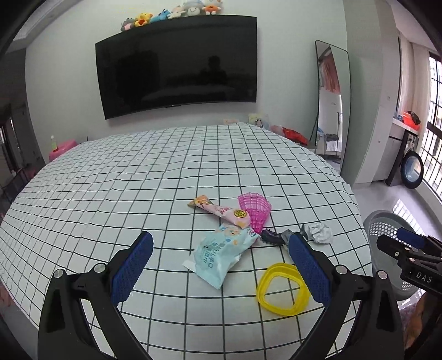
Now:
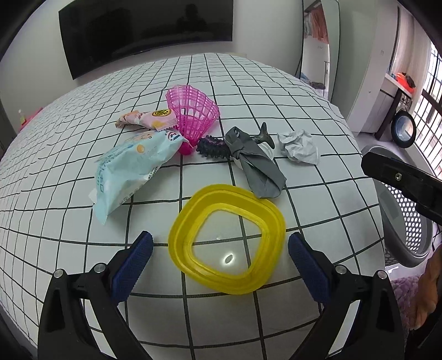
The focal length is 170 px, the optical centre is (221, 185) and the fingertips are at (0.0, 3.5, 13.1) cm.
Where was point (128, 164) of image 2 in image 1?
[228, 252]
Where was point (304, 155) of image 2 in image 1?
[323, 240]
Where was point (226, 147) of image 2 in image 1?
[281, 240]
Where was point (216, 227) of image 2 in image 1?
[276, 285]
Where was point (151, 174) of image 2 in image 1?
[239, 256]
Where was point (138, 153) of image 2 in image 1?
[234, 245]
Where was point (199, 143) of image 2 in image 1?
[261, 233]
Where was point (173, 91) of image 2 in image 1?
[245, 197]
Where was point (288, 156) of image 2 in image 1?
[314, 240]
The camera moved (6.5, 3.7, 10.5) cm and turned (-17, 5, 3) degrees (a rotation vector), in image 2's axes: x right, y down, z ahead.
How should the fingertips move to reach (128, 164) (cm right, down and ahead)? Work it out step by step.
Same point in image 1: (228, 252)
Lens distortion: too large to triangulate
Depth ≈ 11.5 cm
Right of the camera ≈ -7.0 cm
Down from the camera ≈ -1.6 cm
Offset = (right, down, depth) − fingertips = (-7.0, -1.6, 11.5) − (0.0, 3.5, 13.1) = (-7.0, -5.1, -1.6) cm
If I closed now, would that point be between the fingertips? no
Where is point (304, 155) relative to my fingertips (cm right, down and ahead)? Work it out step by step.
Same point in image 1: (323, 240)
Lens distortion: too large to triangulate
Depth ≈ 15.3 cm
Right of the camera ≈ 8.3 cm
Down from the camera ≈ -3.0 cm
Offset = (right, down, depth) − fingertips = (8.3, -3.0, 15.3) − (0.0, 3.5, 13.1) = (8.3, -6.5, 2.2) cm
If I closed now, would that point be between the fingertips? no
